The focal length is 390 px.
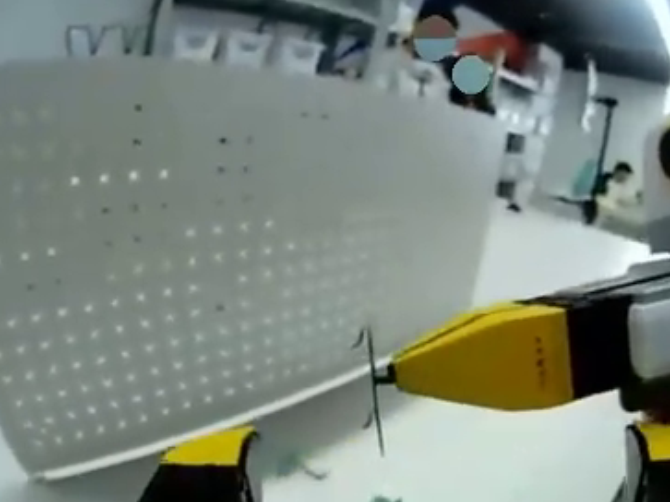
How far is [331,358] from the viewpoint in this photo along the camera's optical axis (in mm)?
487

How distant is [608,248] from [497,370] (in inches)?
64.49

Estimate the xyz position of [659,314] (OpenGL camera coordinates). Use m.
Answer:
(0.078, -0.016, -0.071)

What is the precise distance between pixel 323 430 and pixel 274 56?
7.182 ft

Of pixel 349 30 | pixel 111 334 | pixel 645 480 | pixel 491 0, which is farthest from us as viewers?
pixel 491 0

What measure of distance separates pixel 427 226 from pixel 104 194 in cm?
39.7

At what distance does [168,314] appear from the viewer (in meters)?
0.337

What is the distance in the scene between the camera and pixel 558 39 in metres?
3.822

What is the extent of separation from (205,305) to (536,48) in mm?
5200

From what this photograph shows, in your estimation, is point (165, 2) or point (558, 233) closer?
point (558, 233)

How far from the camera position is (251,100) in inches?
12.54

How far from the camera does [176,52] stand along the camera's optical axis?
180.2 cm

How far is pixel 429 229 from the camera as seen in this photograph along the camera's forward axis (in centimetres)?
52.3

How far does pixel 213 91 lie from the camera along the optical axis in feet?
0.971

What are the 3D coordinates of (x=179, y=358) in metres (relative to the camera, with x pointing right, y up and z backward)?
(-0.157, -0.102, -0.356)

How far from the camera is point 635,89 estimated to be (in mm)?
3780

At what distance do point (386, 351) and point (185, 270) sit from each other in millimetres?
328

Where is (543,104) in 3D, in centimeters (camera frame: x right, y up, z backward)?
(255.7, 191.0, -423.0)

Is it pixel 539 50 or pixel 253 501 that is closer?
pixel 253 501

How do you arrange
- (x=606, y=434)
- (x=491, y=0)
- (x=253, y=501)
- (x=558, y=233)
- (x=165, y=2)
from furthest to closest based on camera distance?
(x=491, y=0) → (x=165, y=2) → (x=558, y=233) → (x=606, y=434) → (x=253, y=501)

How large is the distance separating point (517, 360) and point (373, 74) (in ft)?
8.901

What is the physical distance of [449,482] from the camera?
34.9cm

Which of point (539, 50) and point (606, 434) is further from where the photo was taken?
point (539, 50)
